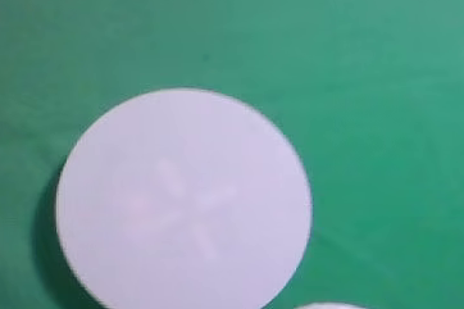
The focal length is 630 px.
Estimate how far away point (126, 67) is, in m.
0.32
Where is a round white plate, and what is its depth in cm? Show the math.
Location: (186, 205)
Edges: (55, 210), (310, 210)
Size in the image = 310 − 55 = 255 px
True size ≈ 12.0 cm
Distance from the camera = focal length × true size / size in the image = 630 × 12.0 / 255 = 29.6 cm
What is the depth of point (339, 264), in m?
0.31
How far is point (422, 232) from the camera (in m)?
0.31
